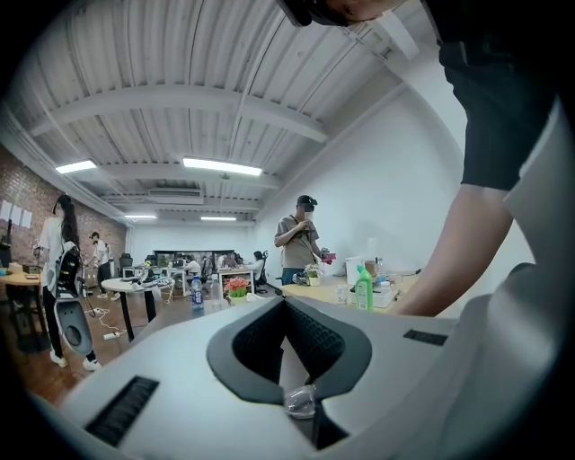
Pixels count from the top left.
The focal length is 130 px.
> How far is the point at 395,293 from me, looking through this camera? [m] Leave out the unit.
0.615
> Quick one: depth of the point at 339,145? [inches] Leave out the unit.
73.4
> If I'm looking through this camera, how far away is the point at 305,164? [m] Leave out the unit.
2.474
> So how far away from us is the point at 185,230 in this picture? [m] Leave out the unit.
4.441
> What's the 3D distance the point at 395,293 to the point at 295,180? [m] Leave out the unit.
2.742
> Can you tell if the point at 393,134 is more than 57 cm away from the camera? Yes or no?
yes
